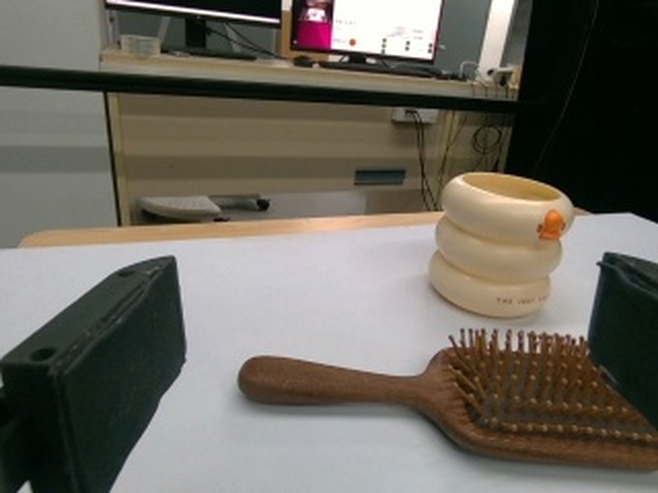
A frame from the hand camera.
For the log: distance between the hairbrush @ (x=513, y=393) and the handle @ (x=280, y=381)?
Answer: 125 mm
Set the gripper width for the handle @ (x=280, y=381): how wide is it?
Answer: 20 mm
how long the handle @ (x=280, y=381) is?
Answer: 101 mm
